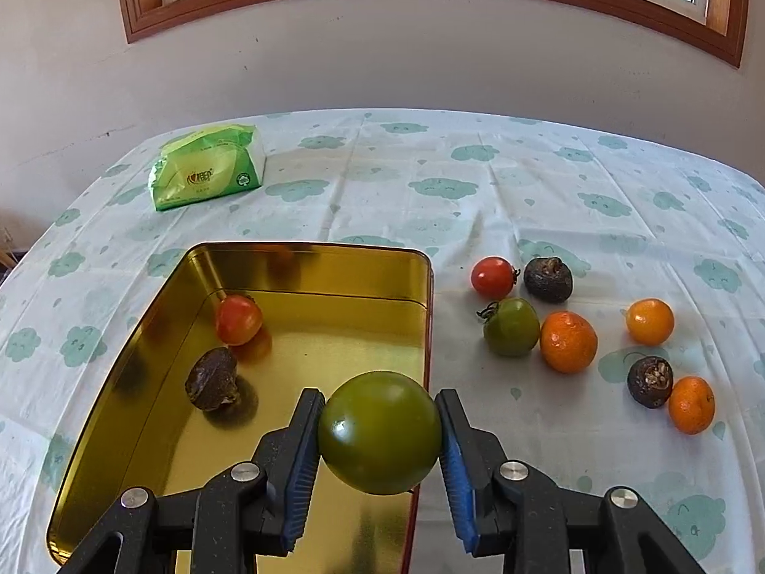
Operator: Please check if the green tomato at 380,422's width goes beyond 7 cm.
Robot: nope
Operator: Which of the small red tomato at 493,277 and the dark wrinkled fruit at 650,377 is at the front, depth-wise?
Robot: the dark wrinkled fruit
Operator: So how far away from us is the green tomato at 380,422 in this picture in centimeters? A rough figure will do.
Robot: 9 cm
